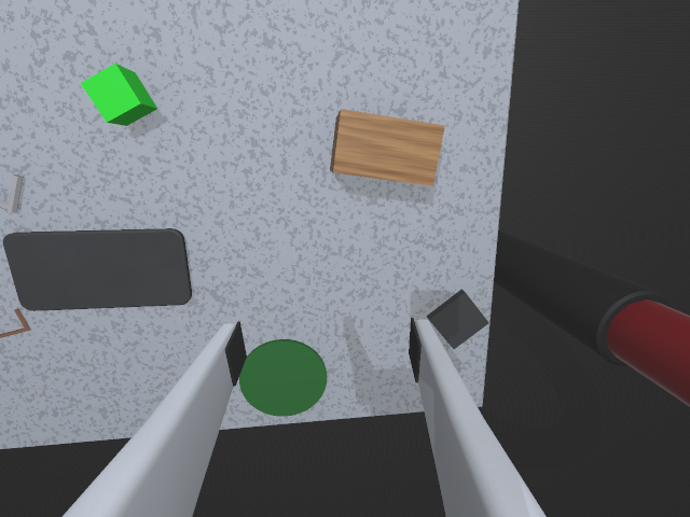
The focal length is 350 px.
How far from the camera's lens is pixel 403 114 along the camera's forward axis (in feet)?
1.034

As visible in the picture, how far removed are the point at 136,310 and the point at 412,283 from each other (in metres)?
0.275

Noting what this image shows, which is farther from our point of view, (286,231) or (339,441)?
(339,441)

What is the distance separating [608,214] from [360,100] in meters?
1.299

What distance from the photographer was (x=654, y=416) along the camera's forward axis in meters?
1.509

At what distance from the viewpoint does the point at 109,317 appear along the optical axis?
343mm

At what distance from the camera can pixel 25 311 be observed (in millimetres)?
335

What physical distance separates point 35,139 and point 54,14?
0.099 m

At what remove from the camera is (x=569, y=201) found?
47.62 inches

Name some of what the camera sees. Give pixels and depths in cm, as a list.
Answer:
- block (386, 148): 26.7 cm
- phone (98, 268): 32.2 cm
- tile (457, 319): 36.7 cm
- hex key (21, 330): 33.6 cm
- coaster (283, 377): 37.4 cm

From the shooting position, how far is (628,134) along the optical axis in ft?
3.812

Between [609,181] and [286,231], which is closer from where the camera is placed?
[286,231]

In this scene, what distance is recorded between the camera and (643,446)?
1.552 m

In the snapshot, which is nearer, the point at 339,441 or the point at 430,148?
the point at 430,148

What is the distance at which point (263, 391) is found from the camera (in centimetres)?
37.6

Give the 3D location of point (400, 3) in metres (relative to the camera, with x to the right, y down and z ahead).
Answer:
(0.046, -0.211, 0.291)

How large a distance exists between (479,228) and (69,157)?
378 mm

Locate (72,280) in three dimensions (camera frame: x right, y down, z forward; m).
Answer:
(-0.249, 0.020, 0.322)
